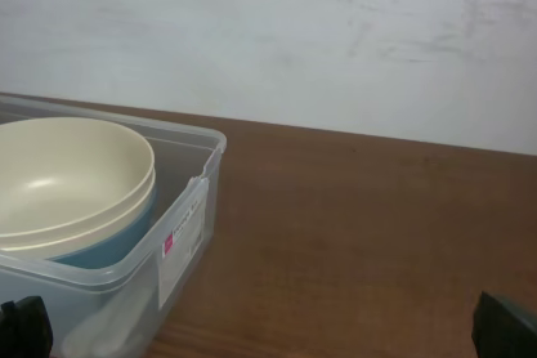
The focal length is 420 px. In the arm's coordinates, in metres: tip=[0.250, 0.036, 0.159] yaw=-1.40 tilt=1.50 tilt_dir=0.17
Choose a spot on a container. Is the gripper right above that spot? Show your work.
Container: pixel (182, 238)
Spot straight below the gripper: below the picture
Gap right in the picture ≈ -0.042 m
Gap up in the picture ≈ 0.158 m
Picture right, in the arm's axes = (cos(yaw), sin(yaw)) = (cos(-1.40), sin(-1.40)) = (0.170, -0.985)
Picture up, in the arm's axes = (-sin(yaw), cos(yaw)) = (0.985, 0.170)
Move = gap right × picture right + gap up × picture up = -0.042 × (0.170, -0.985) + 0.158 × (0.985, 0.170) = (0.148, 0.068) m
Target = tip + move = (0.250, 0.036) + (0.148, 0.068) = (0.398, 0.104) m
Length of the move = √(0.148² + 0.068²) = 0.163 m
Lined up (within 0.02 m)? 0.163 ≥ 0.02, so no
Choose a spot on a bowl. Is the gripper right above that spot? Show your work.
Bowl: pixel (23, 182)
Spot straight below the gripper: below the picture
Gap right in the picture ≈ -0.201 m
Gap up in the picture ≈ 0.255 m
Picture right, in the arm's axes = (cos(yaw), sin(yaw)) = (cos(-1.40), sin(-1.40)) = (0.170, -0.985)
Picture up, in the arm's axes = (-sin(yaw), cos(yaw)) = (0.985, 0.170)
Move = gap right × picture right + gap up × picture up = -0.201 × (0.170, -0.985) + 0.255 × (0.985, 0.170) = (0.217, 0.241) m
Target = tip + move = (0.250, 0.036) + (0.217, 0.241) = (0.467, 0.277) m
Length of the move = √(0.217² + 0.241²) = 0.324 m
Lined up (within 0.02 m)? 0.324 ≥ 0.02, so no
